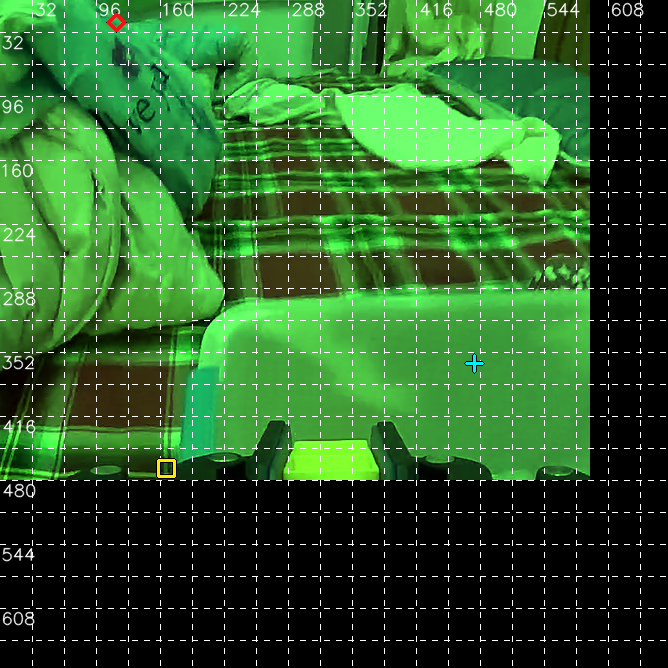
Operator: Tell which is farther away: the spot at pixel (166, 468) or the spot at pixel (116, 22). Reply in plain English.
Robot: Between the spot at pixel (116, 22) and the spot at pixel (166, 468), the one that lies farther from the camera is the spot at pixel (116, 22).
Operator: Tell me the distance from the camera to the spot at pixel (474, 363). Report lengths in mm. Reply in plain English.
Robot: Measured from the camera, the spot at pixel (474, 363) is 289 millimetres away.
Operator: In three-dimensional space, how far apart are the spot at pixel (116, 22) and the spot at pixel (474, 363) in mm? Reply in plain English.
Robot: The straight-line distance between the spot at pixel (116, 22) and the spot at pixel (474, 363) is 426 millimetres.
